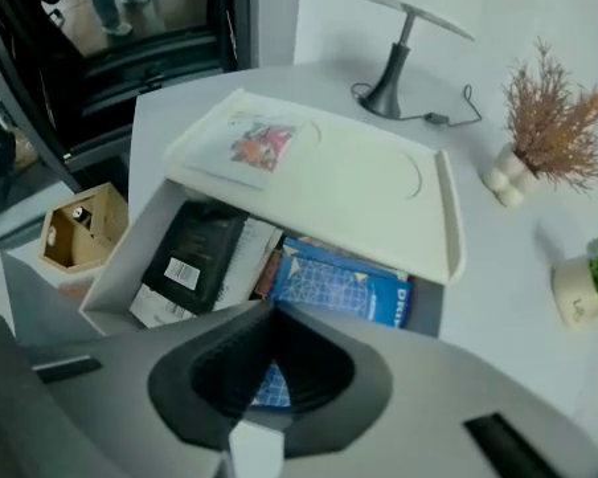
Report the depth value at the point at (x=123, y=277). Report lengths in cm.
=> 12 cm.
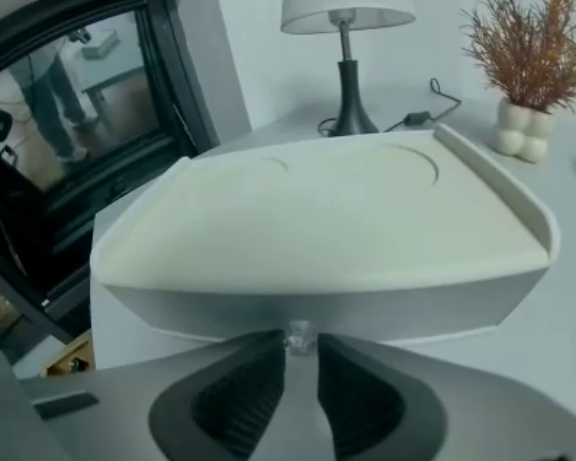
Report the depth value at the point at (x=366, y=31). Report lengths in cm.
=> 60 cm.
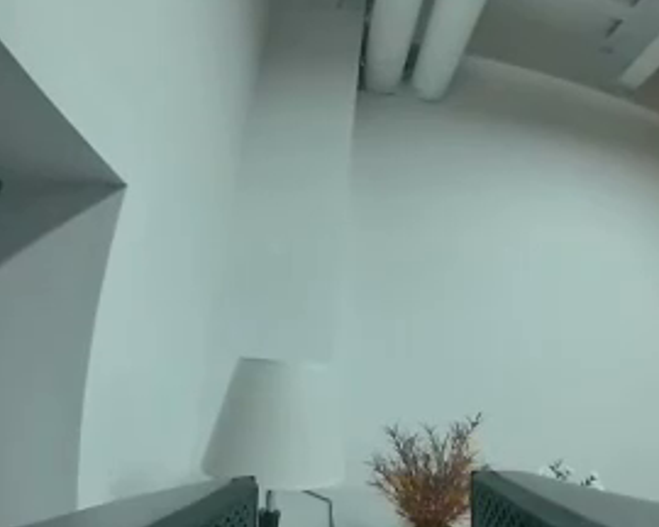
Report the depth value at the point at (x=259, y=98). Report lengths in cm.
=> 125 cm.
